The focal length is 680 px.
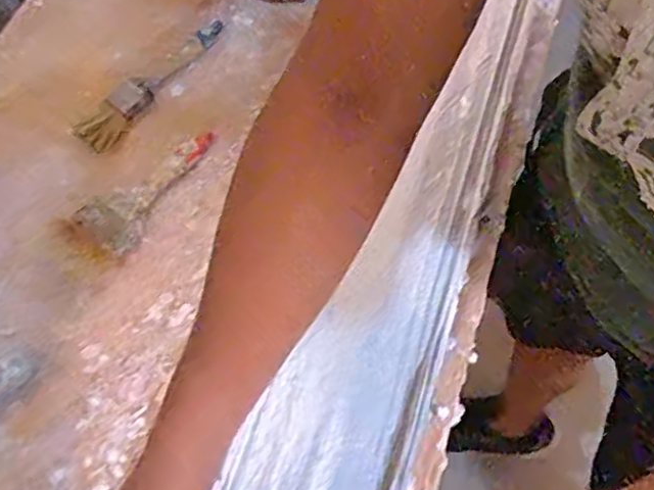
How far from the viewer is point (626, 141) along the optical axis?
32.4 centimetres

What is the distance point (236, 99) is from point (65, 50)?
8.37 inches

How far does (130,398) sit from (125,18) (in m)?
0.439

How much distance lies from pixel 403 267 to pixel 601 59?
10.54 inches

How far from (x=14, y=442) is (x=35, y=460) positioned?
0.027m

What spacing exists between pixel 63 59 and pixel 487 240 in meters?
0.504

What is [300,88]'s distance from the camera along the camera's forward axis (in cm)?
37.5

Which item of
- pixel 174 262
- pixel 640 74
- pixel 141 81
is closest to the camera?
pixel 640 74

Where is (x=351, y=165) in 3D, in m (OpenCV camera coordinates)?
(0.014, -0.045, 0.385)

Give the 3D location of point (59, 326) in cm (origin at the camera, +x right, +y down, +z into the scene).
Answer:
(-23.1, 6.9, 63.0)

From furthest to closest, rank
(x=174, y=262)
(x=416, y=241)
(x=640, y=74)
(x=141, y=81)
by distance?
(x=141, y=81) > (x=174, y=262) > (x=416, y=241) > (x=640, y=74)

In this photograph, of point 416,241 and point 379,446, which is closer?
point 379,446

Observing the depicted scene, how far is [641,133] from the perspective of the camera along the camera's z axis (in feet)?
1.017

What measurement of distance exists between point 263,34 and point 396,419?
1.487 ft

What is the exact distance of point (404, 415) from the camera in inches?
20.84

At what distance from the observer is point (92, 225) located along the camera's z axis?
2.167 feet

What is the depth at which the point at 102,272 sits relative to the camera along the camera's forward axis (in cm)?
64.6

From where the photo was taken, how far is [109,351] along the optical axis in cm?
62.4

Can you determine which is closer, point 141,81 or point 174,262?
point 174,262

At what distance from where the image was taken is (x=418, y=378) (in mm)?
544

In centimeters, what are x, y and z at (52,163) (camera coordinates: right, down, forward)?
(-27.6, -8.5, 71.5)

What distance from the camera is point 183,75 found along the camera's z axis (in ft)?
2.449
